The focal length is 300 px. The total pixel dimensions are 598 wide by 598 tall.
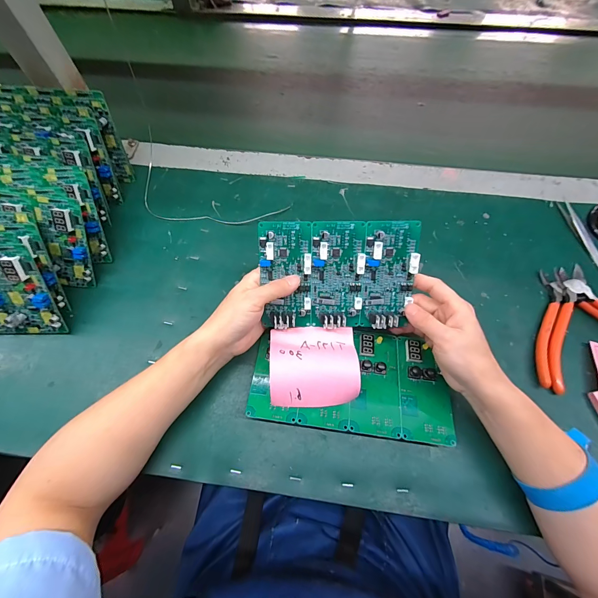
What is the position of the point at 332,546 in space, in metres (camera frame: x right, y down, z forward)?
(0.038, 0.286, 0.345)

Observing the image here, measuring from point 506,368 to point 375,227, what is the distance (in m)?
0.216

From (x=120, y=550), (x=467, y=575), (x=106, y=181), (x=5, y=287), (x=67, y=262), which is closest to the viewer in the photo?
(x=5, y=287)

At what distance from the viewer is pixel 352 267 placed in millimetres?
287

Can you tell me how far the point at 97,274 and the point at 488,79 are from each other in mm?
721

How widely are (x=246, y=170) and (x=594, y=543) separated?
0.525 meters

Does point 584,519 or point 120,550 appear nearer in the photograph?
point 584,519

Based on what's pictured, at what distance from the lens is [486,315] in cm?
35.6

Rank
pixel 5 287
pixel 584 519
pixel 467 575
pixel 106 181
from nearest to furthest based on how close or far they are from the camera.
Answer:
pixel 584 519 → pixel 5 287 → pixel 106 181 → pixel 467 575

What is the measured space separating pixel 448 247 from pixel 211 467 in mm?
376

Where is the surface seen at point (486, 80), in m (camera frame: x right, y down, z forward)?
(0.340, -0.396, 0.541)

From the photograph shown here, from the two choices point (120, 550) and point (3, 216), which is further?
point (120, 550)

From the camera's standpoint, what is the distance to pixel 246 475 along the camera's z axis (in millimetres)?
284

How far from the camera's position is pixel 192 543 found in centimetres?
39.2

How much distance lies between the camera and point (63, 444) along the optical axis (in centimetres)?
24.0

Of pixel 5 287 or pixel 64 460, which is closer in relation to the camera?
pixel 64 460

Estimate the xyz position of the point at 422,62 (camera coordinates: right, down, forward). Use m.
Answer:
(0.236, -0.453, 0.571)

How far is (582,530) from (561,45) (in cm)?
75.8

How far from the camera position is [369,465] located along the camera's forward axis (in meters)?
0.290

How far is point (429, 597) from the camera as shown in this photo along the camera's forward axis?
368 mm

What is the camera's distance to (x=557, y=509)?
23.5 cm

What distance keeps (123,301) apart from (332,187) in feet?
1.043

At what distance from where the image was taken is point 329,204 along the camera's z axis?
418mm
